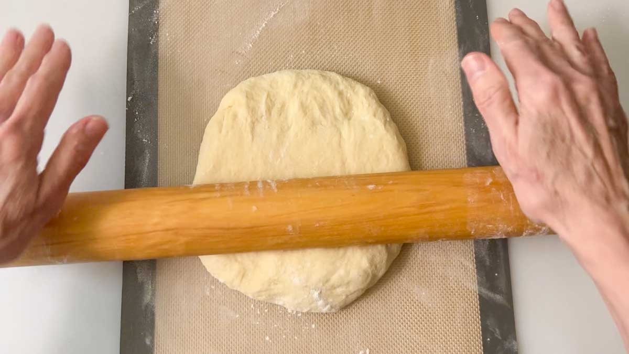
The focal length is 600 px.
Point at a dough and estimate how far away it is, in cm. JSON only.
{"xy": [301, 149], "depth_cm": 49.5}
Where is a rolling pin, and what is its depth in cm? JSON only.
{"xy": [279, 215], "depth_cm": 42.4}
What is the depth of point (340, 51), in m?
0.55
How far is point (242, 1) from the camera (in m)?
0.56
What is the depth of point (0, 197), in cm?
37.5
